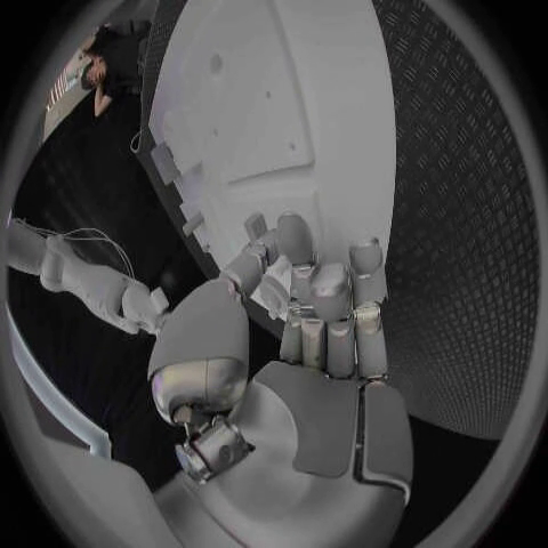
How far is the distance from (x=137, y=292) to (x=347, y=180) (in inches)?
17.50

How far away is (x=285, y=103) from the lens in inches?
2.77

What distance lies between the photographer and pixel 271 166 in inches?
4.16

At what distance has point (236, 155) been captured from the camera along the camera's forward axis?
0.12 meters

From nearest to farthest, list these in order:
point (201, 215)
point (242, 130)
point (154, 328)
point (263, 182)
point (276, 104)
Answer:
1. point (276, 104)
2. point (242, 130)
3. point (263, 182)
4. point (201, 215)
5. point (154, 328)

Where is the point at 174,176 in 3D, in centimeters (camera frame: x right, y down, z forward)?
(-18.2, -13.9, 22.1)

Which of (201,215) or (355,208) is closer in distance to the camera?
(355,208)

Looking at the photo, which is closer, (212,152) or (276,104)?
(276,104)

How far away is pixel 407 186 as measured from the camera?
0.215 feet

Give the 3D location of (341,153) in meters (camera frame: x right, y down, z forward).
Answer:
(0.039, -0.058, 0.078)

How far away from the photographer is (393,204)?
7.5cm

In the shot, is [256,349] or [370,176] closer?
[370,176]

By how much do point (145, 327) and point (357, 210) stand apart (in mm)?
455

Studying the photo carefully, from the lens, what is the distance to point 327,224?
4.54 inches

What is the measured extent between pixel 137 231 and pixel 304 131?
2.497 feet

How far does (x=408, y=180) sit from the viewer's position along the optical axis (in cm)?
6.3

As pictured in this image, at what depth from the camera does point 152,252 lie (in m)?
0.58

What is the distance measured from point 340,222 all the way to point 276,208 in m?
0.05

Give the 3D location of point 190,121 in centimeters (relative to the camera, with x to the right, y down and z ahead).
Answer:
(-10.3, -14.5, 13.4)

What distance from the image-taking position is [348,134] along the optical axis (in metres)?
0.07

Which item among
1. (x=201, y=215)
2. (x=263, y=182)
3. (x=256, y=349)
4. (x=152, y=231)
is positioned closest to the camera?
(x=263, y=182)

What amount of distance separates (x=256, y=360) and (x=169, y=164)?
2.605ft

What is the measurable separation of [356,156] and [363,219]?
1.34 inches
